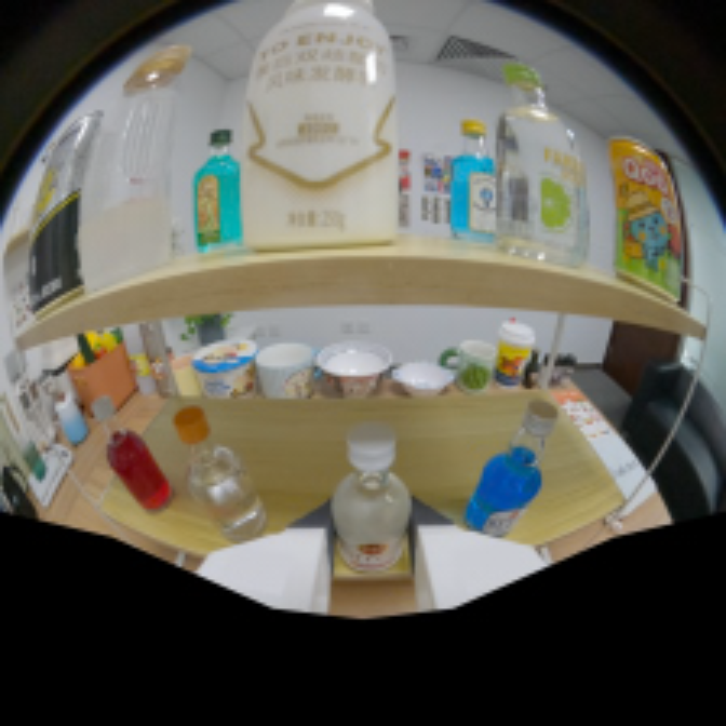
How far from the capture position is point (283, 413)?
0.283m

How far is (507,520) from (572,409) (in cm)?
54.6

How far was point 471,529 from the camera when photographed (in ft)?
0.518

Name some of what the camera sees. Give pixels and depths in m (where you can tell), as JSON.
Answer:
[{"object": "yellow pack", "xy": [646, 212]}, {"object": "red bottle", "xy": [137, 468], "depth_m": 0.138}, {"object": "green cup", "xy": [474, 364], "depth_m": 0.554}, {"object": "wooden counter", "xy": [293, 487], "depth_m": 0.198}, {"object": "blue bottle", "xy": [507, 484], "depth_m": 0.131}, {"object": "teal bottle", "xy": [218, 192], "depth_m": 0.148}]

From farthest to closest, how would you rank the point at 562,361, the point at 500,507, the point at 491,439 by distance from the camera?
the point at 562,361 → the point at 491,439 → the point at 500,507

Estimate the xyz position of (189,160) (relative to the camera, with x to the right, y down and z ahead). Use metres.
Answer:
(-1.033, -1.221, 1.076)

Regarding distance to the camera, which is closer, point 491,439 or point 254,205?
point 254,205

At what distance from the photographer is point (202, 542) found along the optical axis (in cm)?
14.3

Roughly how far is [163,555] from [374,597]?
0.280 metres

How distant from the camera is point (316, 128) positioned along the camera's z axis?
53mm

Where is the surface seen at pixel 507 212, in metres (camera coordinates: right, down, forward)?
(0.052, -0.055, 0.081)

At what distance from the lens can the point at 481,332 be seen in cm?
201.5

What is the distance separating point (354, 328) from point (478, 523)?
6.201 ft

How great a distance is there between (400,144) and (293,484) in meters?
1.968

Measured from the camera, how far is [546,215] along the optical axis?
0.069 meters

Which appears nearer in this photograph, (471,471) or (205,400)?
(471,471)

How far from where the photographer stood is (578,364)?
7.140ft

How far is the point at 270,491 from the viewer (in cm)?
19.4
